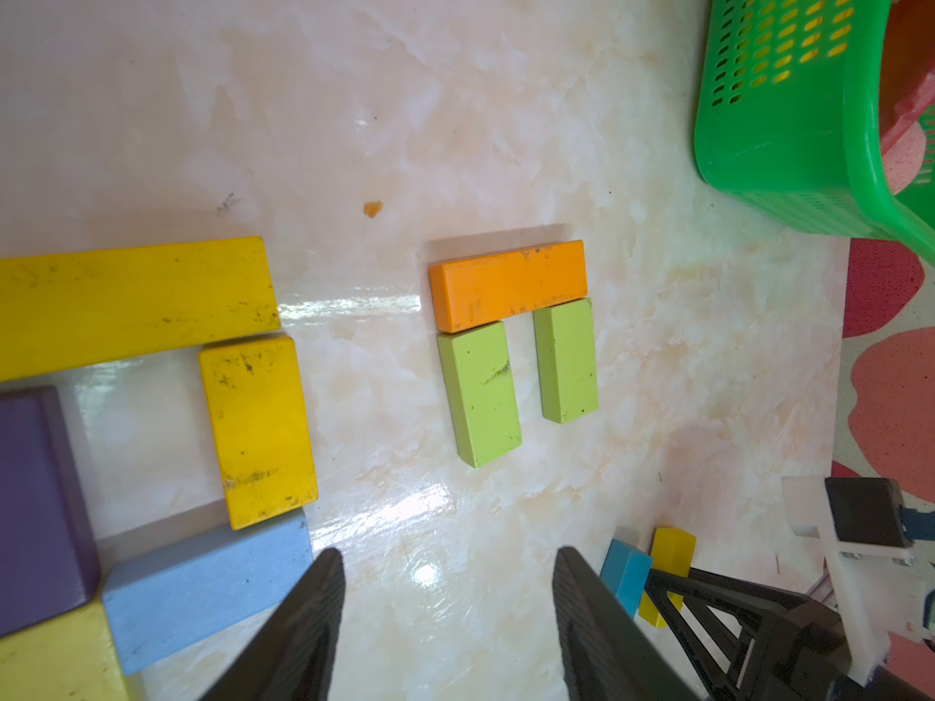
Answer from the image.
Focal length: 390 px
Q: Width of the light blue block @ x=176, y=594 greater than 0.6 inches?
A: Yep
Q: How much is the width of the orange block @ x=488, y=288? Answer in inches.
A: 1.1 inches
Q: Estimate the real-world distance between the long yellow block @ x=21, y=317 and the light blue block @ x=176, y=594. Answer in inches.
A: 3.5 inches
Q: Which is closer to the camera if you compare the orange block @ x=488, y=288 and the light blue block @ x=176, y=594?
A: The light blue block
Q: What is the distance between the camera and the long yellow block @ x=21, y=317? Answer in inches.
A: 4.1 inches
